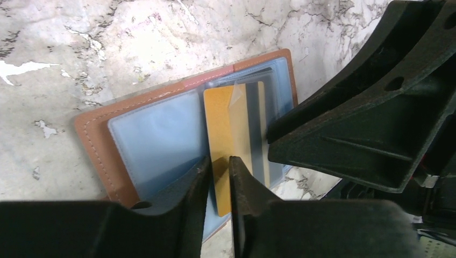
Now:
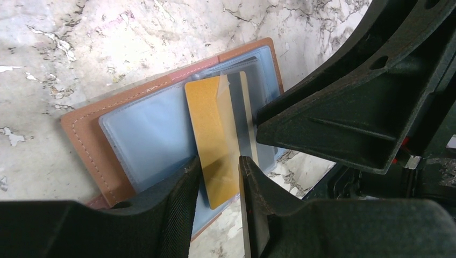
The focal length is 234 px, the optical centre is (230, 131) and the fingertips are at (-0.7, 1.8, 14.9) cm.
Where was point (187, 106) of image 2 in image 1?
[204, 112]
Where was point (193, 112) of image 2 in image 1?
[209, 118]
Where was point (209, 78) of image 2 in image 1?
[224, 87]
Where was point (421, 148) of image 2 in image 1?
[440, 167]
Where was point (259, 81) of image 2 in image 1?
[273, 93]
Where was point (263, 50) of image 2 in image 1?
[279, 61]
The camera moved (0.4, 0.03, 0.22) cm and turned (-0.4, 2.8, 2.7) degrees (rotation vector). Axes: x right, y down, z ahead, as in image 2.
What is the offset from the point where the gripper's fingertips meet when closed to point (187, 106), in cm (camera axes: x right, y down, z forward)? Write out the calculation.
Same point in image 1: (204, 112)
Lens distortion: small
Without the rotation = (204, 112) rotated by (0.4, -2.8, -2.7) degrees = (191, 112)
Disparity in y = 112 - 106 = 6 px, too small to triangulate
Depth by eye ≈ 14.1 cm
Right of the camera = (x - centre x) × depth / focal length = (187 - 230) × 14.1 / 234 = -2.6 cm
Down from the camera = (y - centre y) × depth / focal length = (106 - 131) × 14.1 / 234 = -1.5 cm
Offset = (right, down, depth) - fingertips = (-2.6, -1.5, 14.1) - (-0.7, 1.8, 14.9) = (-1.9, -3.3, -0.8) cm
Between the fingers? no
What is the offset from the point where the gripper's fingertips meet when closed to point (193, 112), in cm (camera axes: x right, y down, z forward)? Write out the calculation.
Same point in image 1: (209, 118)
Lens distortion: small
Without the rotation = (209, 118) rotated by (0.4, -2.8, -2.7) degrees = (197, 118)
Disparity in y = 118 - 112 = 6 px, too small to triangulate
Depth by eye ≈ 14.0 cm
Right of the camera = (x - centre x) × depth / focal length = (193 - 230) × 14.0 / 234 = -2.2 cm
Down from the camera = (y - centre y) × depth / focal length = (112 - 131) × 14.0 / 234 = -1.1 cm
Offset = (right, down, depth) - fingertips = (-2.2, -1.1, 14.0) - (-0.7, 1.8, 14.9) = (-1.5, -2.9, -0.9) cm
Between the fingers? no
